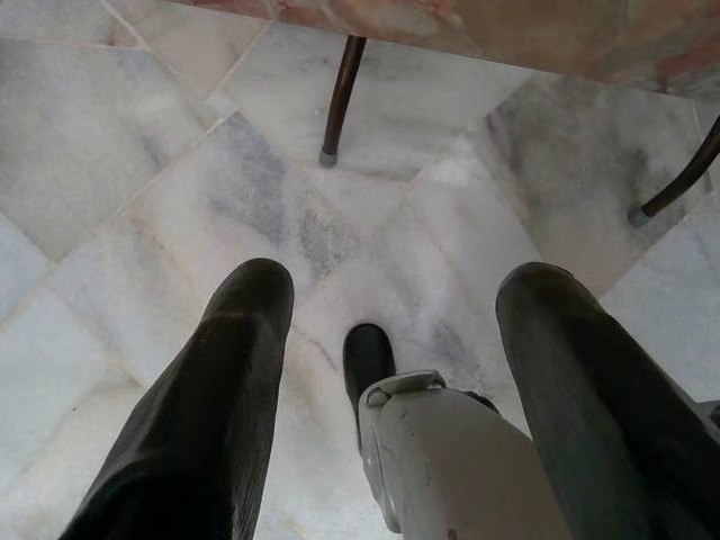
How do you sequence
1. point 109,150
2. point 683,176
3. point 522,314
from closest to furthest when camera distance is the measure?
point 522,314, point 683,176, point 109,150

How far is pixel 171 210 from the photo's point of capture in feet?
2.084

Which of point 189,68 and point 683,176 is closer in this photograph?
point 683,176

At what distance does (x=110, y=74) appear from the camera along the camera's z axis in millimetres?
642

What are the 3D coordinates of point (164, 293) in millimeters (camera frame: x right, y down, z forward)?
(-271, 33, 629)

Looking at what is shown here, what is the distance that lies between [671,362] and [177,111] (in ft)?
2.603

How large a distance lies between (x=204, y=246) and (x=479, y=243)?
38.6 cm

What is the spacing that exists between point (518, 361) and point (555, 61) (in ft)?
1.271

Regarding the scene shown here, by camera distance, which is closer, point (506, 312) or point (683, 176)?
point (506, 312)

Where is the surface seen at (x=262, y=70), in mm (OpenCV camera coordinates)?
(-142, -281, 649)

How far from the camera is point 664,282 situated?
2.206 ft

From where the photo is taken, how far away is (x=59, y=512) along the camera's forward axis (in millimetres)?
610

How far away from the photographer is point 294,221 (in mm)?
643

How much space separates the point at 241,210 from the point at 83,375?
0.306m

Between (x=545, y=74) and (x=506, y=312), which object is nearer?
(x=506, y=312)

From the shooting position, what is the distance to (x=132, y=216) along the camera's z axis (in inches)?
24.91

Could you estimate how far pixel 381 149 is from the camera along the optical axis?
2.150 feet

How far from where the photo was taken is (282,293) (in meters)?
0.099

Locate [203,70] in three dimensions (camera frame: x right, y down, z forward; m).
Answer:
(-0.226, -0.280, 0.646)

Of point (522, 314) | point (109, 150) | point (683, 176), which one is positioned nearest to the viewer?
point (522, 314)

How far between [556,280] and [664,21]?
362 mm

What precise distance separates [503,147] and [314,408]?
0.458 m

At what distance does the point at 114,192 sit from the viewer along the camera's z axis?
633 mm
